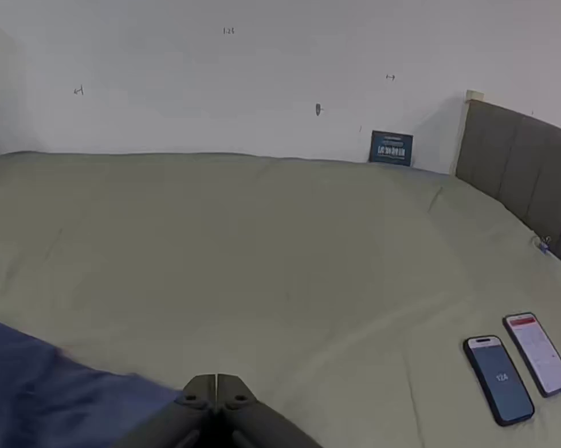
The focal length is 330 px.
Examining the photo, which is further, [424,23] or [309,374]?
[424,23]

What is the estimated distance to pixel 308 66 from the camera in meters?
1.116

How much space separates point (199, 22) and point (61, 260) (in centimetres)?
97.7

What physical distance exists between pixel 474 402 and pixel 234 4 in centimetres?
127.5

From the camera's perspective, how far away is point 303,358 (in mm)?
388

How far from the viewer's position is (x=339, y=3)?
1.009 m

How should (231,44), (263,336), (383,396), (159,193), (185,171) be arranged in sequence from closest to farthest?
1. (383,396)
2. (263,336)
3. (159,193)
4. (185,171)
5. (231,44)

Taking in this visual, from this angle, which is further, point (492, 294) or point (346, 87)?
point (346, 87)

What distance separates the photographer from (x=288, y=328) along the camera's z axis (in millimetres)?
431

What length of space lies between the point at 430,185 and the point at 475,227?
30.6 cm

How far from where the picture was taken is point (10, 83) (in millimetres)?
1050

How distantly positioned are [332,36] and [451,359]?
1090 mm

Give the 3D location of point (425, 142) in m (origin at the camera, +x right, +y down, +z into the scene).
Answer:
(0.600, -0.328, 1.244)

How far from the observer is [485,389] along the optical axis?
35.2 centimetres

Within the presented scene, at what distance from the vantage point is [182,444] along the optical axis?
6.5cm

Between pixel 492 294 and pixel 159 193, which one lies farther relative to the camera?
pixel 159 193

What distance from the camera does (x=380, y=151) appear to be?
1.260 metres

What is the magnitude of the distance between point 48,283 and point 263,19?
3.551ft

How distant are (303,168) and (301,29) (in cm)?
51.7

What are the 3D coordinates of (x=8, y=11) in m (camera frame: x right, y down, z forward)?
(-1.149, -0.994, 0.891)

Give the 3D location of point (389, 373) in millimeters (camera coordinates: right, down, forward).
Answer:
(145, 187, 378)

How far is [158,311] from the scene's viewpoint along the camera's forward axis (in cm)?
42.7

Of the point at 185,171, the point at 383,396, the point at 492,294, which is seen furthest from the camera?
the point at 185,171
